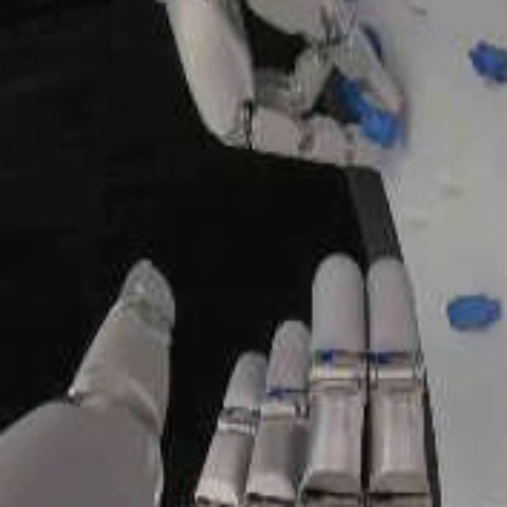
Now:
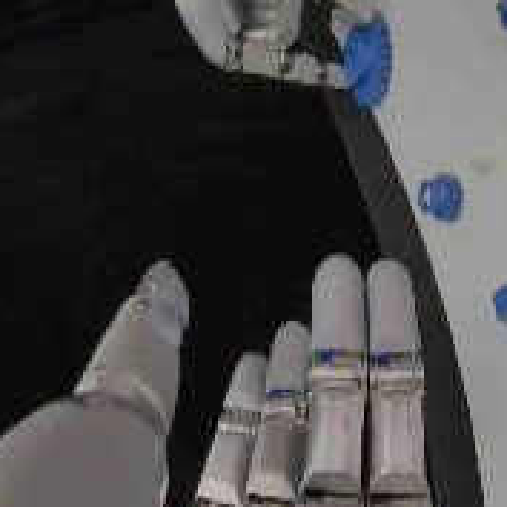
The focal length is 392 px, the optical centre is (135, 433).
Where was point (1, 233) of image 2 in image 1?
[6, 210]
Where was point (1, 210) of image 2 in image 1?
[7, 188]
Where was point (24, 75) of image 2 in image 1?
[32, 54]
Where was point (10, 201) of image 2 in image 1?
[15, 179]
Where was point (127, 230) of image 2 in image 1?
[129, 214]
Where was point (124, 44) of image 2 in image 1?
[133, 28]
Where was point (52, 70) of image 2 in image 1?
[61, 50]
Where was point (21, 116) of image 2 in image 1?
[28, 94]
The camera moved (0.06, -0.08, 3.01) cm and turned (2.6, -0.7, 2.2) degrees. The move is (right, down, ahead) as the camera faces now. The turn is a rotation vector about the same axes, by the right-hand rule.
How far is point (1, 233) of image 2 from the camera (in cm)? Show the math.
In image 1: (6, 210)
Lens distortion: too large to triangulate
Depth: about 81.9 cm
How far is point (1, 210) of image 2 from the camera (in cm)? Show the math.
In image 1: (7, 188)
Lens distortion: too large to triangulate
Depth: about 84.1 cm
